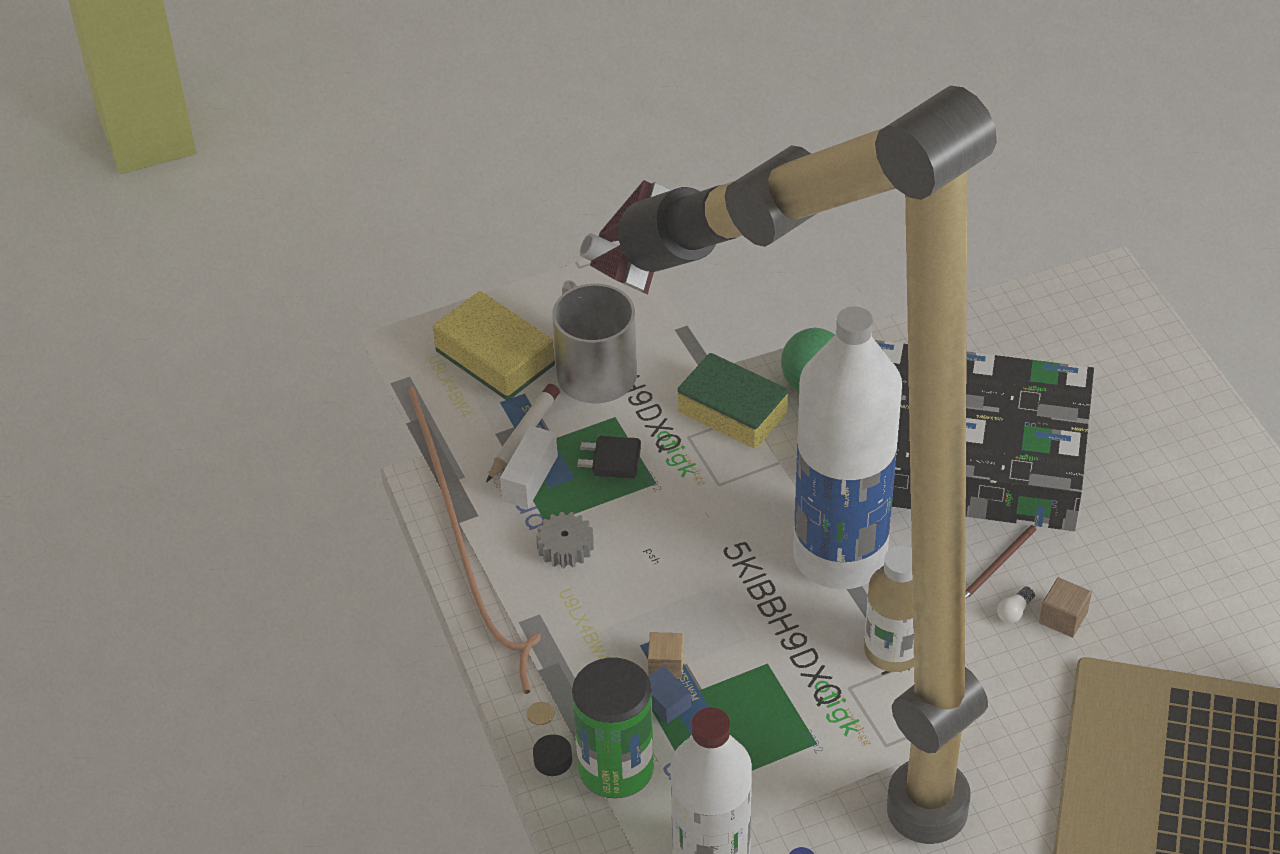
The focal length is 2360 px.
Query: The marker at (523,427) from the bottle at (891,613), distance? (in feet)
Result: Roughly 1.5 feet.
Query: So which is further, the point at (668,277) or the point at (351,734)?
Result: The point at (668,277) is farther.
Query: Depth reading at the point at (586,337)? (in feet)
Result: Depth: 7.8 feet.
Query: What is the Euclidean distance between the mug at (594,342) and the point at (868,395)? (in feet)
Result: The distance is about 1.2 feet.
